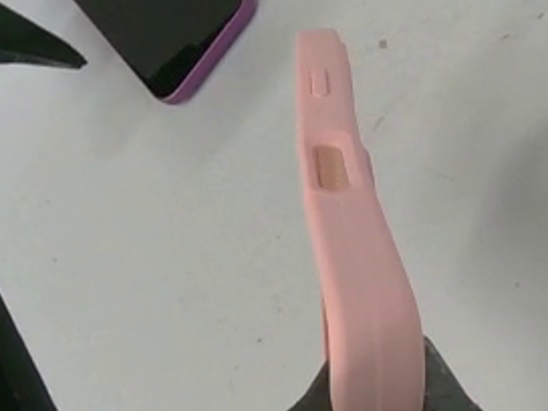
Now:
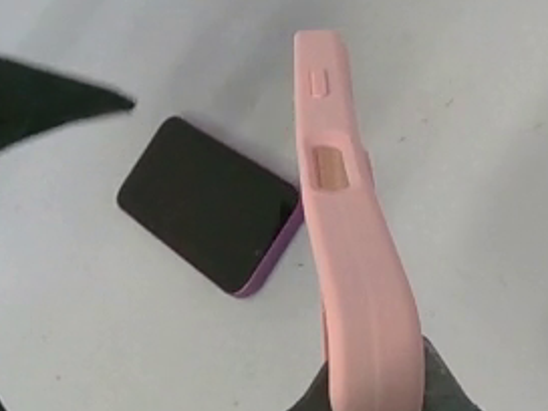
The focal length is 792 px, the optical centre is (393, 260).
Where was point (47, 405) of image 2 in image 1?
[40, 290]
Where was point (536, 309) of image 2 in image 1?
out of view
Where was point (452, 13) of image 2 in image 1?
out of view
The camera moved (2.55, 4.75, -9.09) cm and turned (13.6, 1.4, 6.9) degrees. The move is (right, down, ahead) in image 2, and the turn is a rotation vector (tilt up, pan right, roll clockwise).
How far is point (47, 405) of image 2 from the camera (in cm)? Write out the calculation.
Match in image 1: (40, 290)
Lens distortion: small
Without the rotation = (40, 290) rotated by (-13.6, -1.4, -6.9) degrees = (18, 532)
Parallax in y = 532 - 405 = 127 px
Pixels from centre = 532 - 260 = 272 px
Depth = (focal length · move down - pixels from centre · move ahead) / parallax = (792 · 4.75 - 272 · (-9.09)) / 127 = (3762 - (-2472.48)) / 127 = 6234.48 / 127 = 49.1 cm
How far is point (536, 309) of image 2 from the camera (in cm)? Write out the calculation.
Match in image 1: out of view, so can't triangulate
Estimated depth ≈ 35.4 cm
